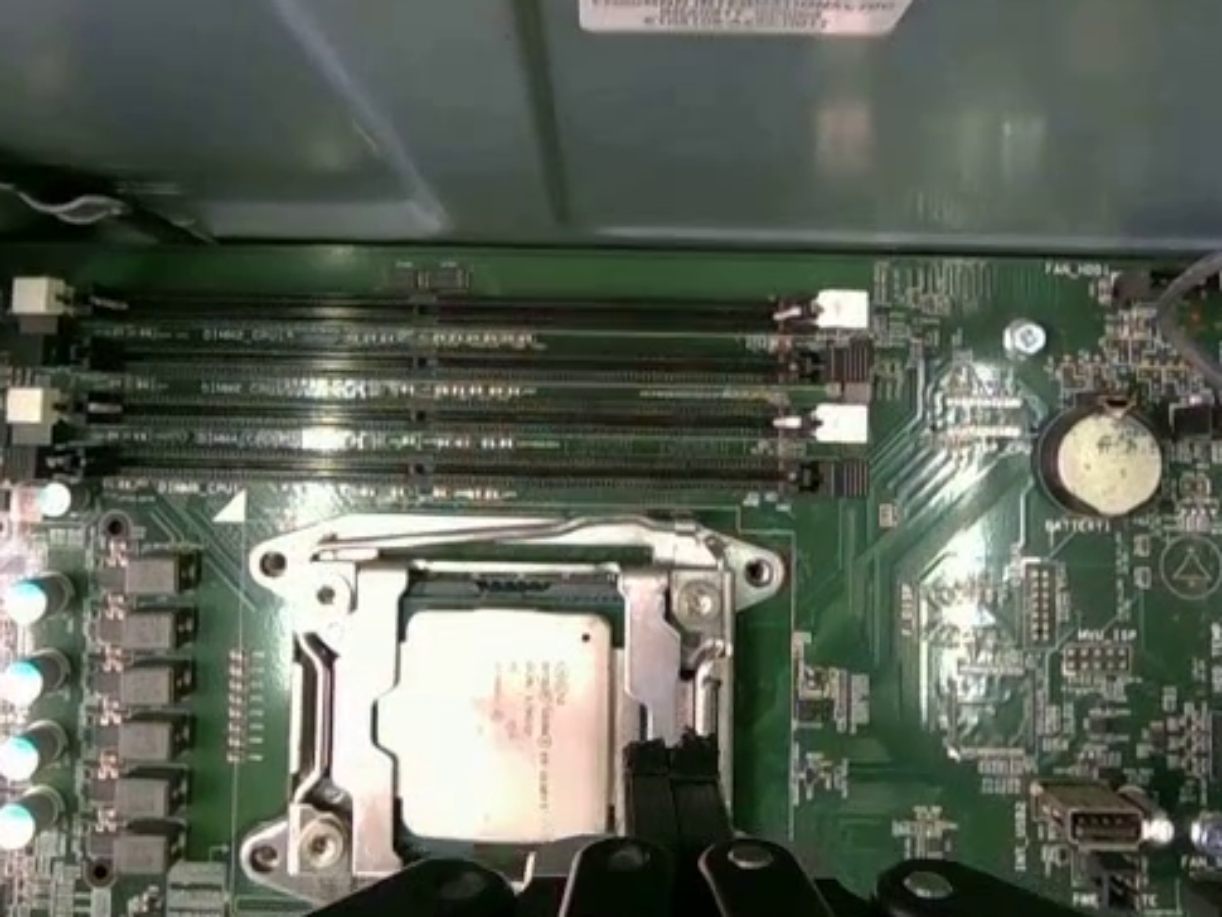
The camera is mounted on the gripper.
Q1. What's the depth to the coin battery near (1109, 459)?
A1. roughly 7.4 inches

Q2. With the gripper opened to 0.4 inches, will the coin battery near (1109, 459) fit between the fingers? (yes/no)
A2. no

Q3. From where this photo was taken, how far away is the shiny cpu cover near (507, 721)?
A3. roughly 7.3 inches

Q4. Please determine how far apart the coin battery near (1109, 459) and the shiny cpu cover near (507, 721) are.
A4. roughly 4.9 inches

